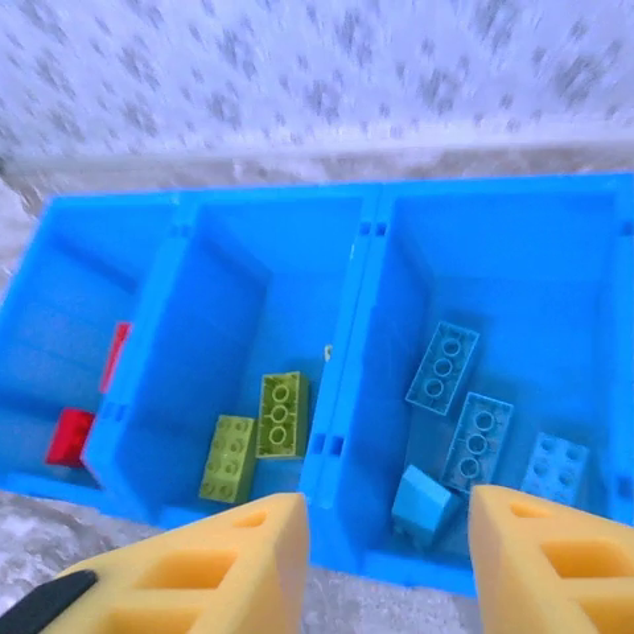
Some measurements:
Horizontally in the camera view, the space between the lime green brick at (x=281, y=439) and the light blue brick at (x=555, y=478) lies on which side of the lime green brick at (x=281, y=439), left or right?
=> Right
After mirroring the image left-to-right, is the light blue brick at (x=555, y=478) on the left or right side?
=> Left
